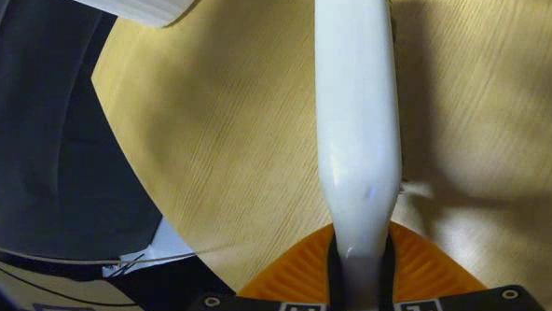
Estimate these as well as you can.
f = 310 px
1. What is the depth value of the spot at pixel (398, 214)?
7 inches
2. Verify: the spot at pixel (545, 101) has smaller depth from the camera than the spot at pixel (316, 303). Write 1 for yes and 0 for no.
0
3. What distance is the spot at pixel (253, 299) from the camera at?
3 inches
